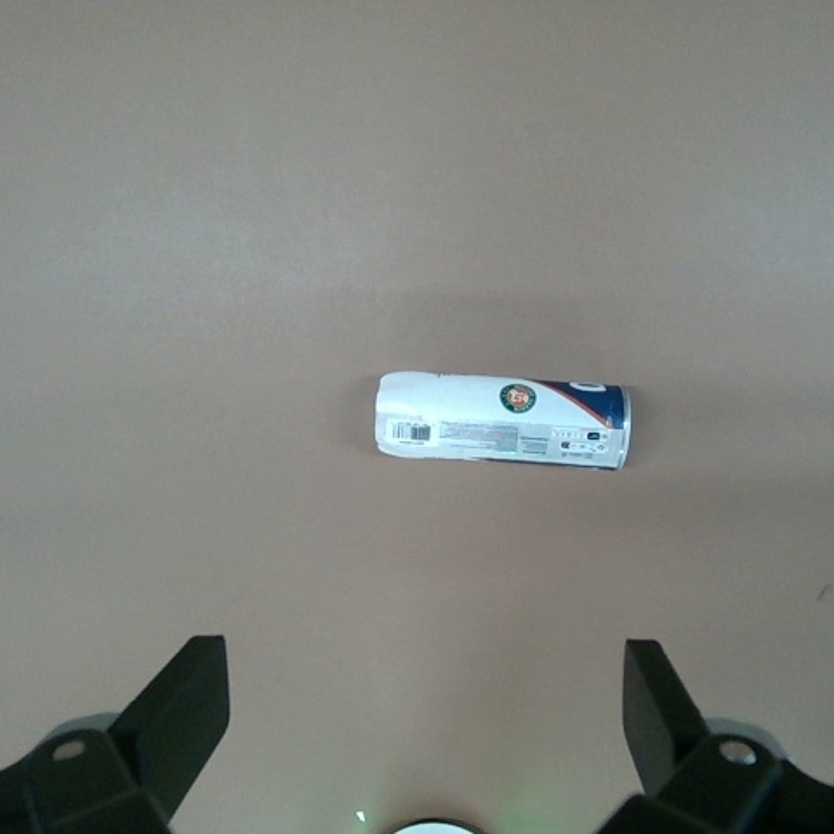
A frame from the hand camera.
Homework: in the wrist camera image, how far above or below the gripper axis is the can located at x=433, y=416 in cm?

Up by 3.5 centimetres.

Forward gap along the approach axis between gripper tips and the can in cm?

39.6 centimetres.

